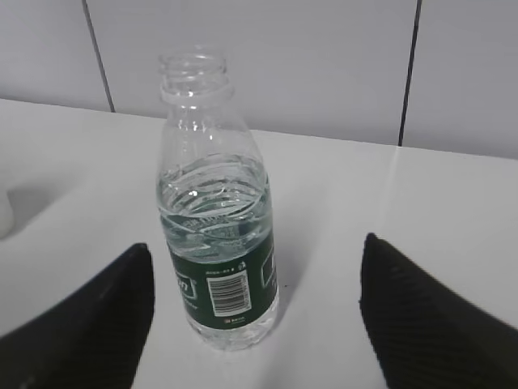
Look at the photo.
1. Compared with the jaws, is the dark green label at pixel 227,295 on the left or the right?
left
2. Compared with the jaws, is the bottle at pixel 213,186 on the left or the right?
left
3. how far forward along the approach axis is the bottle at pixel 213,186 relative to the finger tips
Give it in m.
0.079
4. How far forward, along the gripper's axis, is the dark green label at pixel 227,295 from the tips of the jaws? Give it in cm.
7.1
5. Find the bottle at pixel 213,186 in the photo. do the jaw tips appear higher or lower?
lower
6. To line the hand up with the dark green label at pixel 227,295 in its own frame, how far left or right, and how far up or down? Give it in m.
left 0.015, then down 0.073
